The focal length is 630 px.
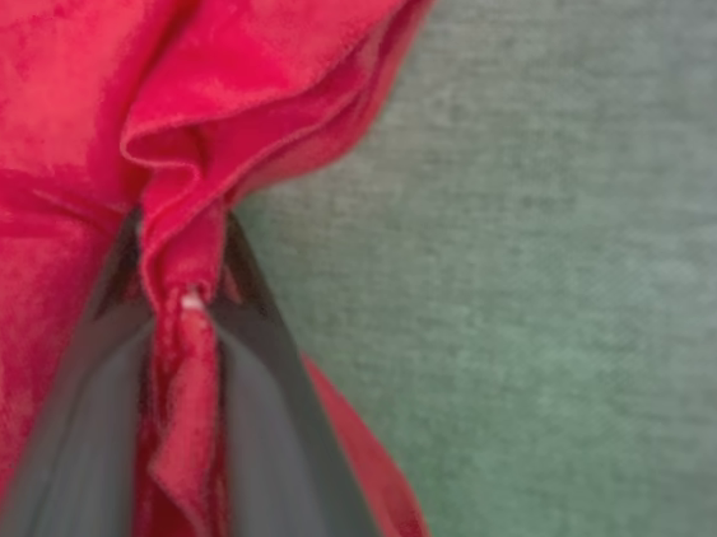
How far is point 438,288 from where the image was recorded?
9.9 centimetres

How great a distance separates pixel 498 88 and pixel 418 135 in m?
0.012

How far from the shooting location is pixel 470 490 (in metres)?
0.107

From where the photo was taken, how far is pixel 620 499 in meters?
0.106

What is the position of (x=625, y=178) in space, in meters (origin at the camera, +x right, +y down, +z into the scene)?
(0.035, -0.013, 0.096)

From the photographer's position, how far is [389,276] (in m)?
0.099

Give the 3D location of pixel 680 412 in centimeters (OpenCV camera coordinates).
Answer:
(4.3, 1.9, 10.3)

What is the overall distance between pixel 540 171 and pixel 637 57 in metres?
0.019

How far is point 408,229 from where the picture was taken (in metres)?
0.097

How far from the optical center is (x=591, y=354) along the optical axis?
0.101 meters

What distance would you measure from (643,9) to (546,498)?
70 millimetres

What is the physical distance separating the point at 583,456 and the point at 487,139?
48 mm

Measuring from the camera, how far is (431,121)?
0.093 m

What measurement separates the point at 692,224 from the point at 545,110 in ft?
0.080

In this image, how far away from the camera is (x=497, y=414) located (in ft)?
0.340

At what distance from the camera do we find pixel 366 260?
9.8 centimetres

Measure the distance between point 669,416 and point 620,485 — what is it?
1.2cm

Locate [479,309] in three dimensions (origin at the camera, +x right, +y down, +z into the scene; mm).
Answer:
(17, 5, 100)
